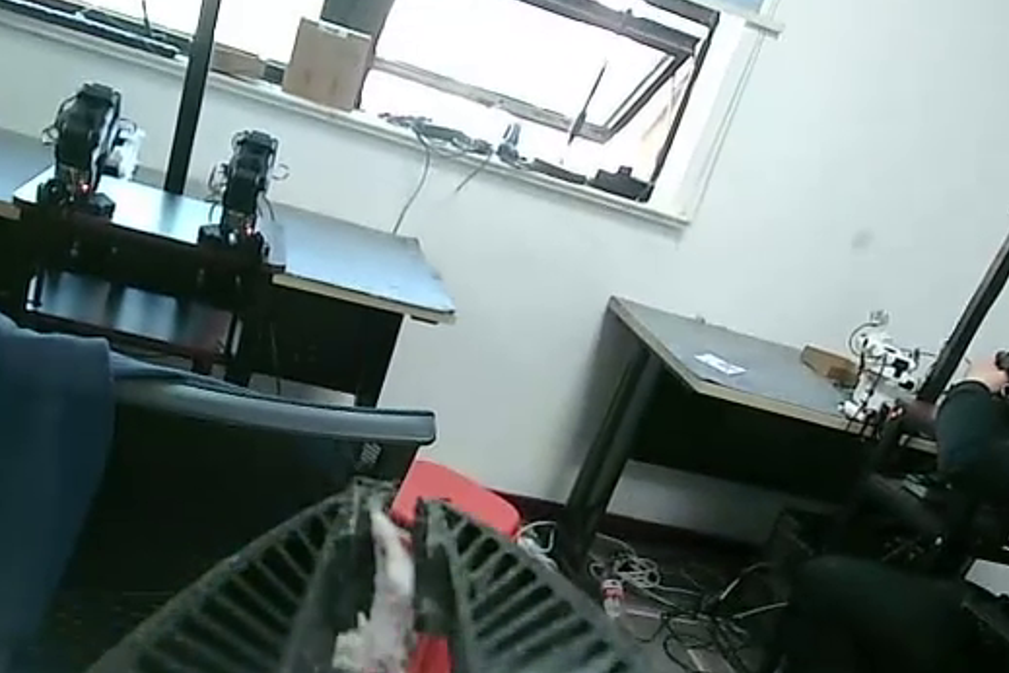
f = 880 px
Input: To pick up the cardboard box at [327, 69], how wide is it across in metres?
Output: 0.16m
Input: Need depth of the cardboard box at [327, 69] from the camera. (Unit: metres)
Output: 1.98m
